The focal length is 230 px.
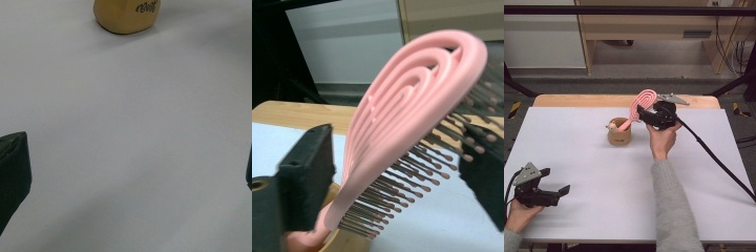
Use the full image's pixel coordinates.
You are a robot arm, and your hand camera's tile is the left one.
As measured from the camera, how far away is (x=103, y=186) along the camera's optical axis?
0.149 m

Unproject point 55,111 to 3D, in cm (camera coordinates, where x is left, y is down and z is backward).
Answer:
(5.9, -1.2, -18.7)

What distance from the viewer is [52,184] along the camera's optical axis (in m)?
0.145

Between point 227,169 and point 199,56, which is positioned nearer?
point 227,169

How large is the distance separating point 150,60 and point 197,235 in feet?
0.605

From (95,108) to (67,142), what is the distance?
0.042 metres

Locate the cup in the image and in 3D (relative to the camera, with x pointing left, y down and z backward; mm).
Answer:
(126, 15), at (0, -129, -265)

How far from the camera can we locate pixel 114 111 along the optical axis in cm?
19.6

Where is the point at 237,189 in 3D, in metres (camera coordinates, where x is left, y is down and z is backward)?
(-0.078, 0.045, -0.163)

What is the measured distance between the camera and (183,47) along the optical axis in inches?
11.26

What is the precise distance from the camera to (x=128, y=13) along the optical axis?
0.865ft

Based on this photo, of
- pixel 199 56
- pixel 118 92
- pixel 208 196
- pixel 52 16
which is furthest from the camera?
pixel 52 16

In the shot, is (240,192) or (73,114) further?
(73,114)

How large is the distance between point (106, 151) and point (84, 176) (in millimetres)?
26

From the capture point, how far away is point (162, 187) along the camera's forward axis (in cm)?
15.5

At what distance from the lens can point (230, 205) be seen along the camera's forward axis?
15.4 centimetres

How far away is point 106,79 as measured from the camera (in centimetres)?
22.4

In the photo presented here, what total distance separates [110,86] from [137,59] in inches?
2.30
